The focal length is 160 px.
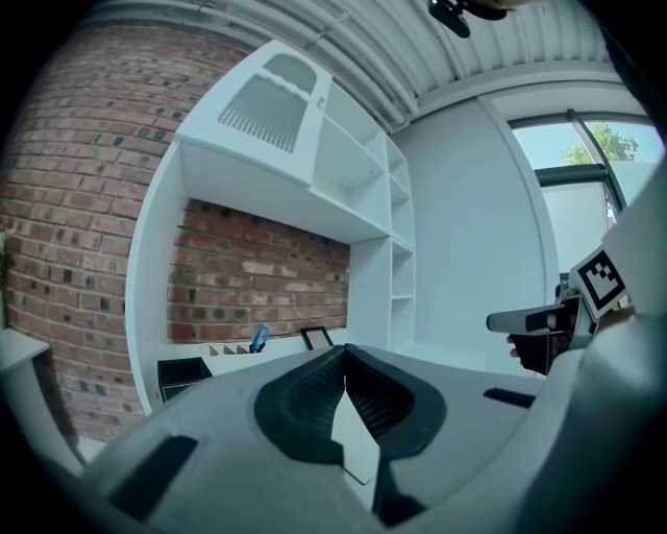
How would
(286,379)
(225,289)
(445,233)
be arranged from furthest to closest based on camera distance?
(445,233)
(225,289)
(286,379)

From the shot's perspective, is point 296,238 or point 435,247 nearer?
point 296,238

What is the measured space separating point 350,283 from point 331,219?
33.9cm

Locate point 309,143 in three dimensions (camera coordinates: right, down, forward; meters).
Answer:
(-0.072, -0.312, 0.335)

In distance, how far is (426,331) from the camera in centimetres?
84.7

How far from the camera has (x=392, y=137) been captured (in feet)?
4.37

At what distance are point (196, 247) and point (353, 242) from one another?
2.092ft

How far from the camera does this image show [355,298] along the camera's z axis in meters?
0.71

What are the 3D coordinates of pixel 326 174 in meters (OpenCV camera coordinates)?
(-0.053, -0.451, 0.705)

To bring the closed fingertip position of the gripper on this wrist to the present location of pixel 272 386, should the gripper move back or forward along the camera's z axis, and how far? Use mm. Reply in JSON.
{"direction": "back", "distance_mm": 53}

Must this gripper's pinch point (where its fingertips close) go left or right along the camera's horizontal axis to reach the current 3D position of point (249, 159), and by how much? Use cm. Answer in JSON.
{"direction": "left", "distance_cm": 17.7}

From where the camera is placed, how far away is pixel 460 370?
0.197 feet

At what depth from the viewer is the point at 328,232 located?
0.64 metres

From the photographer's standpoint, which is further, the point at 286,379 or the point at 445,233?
the point at 445,233

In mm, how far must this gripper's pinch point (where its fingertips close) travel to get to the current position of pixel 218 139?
372

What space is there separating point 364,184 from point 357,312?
625 mm

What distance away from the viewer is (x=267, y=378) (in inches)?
2.53

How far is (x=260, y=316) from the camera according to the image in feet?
1.76

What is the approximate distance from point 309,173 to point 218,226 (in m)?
0.37

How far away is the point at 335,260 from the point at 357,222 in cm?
31.3

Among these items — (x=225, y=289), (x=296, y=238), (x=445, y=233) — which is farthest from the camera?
(x=445, y=233)

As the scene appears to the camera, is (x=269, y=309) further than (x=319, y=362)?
Yes

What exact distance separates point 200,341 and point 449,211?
1459 millimetres

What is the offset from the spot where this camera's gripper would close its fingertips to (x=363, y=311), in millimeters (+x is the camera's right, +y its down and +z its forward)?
(104, 141, 562)

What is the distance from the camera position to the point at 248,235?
1.722 feet

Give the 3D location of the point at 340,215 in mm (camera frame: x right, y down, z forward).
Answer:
(8, -163, 483)

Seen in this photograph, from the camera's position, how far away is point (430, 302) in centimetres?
92.4
